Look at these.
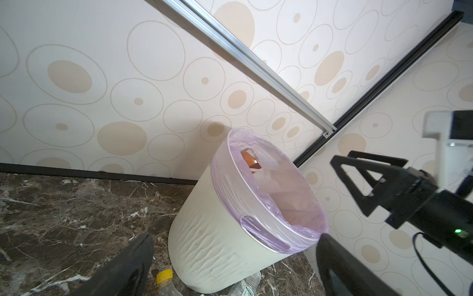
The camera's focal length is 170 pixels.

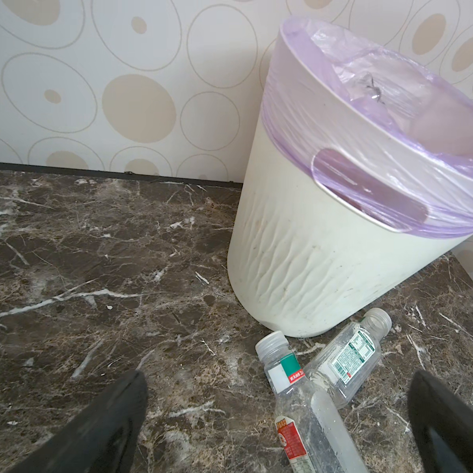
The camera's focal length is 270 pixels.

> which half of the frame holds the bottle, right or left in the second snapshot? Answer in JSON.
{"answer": "right"}
